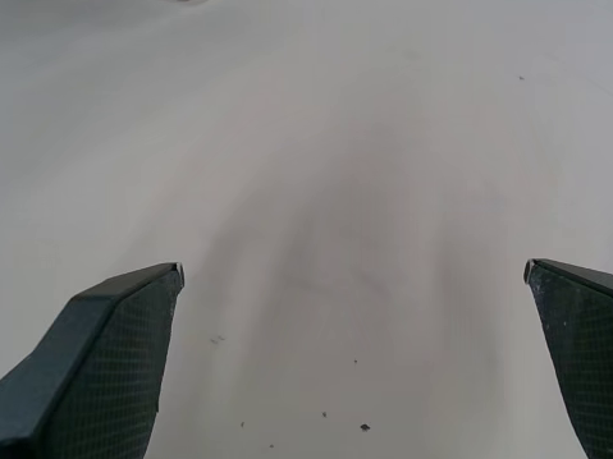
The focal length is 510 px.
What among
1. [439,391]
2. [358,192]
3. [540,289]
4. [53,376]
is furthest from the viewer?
[358,192]

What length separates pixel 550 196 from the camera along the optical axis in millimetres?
197

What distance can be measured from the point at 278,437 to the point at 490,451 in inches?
2.21

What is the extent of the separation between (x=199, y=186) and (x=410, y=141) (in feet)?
0.296

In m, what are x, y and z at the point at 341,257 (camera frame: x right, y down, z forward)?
(0.012, 0.010, 0.173)

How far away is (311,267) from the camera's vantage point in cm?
17.0

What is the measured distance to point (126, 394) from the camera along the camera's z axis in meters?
0.076

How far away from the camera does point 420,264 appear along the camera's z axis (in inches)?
6.78

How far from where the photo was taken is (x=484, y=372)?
14.3cm

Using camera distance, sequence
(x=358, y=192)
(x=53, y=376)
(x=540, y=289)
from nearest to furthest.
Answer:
(x=53, y=376), (x=540, y=289), (x=358, y=192)

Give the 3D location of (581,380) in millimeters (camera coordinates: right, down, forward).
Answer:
(46, 25, 80)

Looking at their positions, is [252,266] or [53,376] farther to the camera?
[252,266]

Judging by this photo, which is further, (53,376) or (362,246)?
(362,246)

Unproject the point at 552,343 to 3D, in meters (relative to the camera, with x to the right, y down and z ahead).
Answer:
(0.047, 0.022, 0.093)

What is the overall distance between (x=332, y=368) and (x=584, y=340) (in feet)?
0.257

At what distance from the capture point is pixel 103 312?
72 mm

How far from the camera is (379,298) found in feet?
0.532

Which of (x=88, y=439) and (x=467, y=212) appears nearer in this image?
(x=88, y=439)

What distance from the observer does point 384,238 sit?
0.179m

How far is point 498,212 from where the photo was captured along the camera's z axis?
7.49 inches

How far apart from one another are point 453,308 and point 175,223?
0.328 ft

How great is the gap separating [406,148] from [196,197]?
0.291 feet

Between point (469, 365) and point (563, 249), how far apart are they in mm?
65
